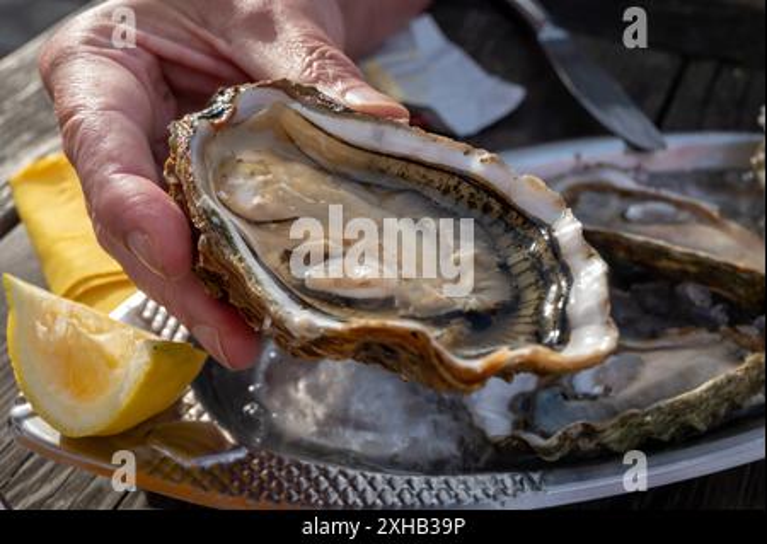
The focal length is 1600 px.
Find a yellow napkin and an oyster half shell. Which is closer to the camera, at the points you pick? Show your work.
Yellow napkin: pixel (67, 236), depth ≈ 46.1 cm
Oyster half shell: pixel (380, 185), depth ≈ 38.9 cm
Comparison: 38.9 < 46.1
Closer to the camera: oyster half shell
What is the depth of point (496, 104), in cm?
54.8
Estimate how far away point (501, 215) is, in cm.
37.4
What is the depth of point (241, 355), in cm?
39.7
